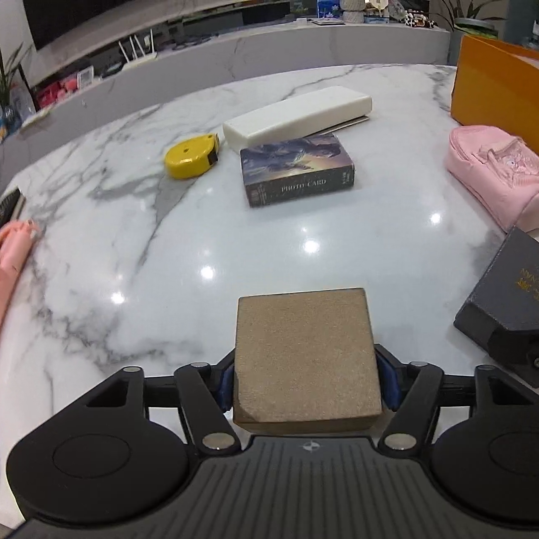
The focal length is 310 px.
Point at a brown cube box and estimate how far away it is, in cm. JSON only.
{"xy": [306, 362], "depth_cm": 11.9}
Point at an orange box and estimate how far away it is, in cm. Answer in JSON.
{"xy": [515, 90], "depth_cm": 21.9}
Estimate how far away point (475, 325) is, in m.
0.156
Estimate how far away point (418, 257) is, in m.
0.209
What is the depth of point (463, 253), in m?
0.209
